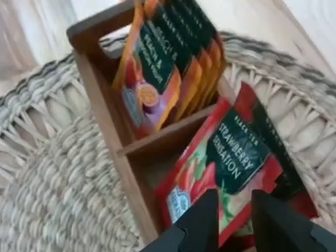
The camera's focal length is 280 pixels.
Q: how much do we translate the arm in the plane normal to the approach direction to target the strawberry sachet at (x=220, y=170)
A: I'd say 0.5 cm to the left and 0.3 cm up.
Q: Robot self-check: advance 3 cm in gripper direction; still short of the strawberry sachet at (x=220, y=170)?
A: Nope.
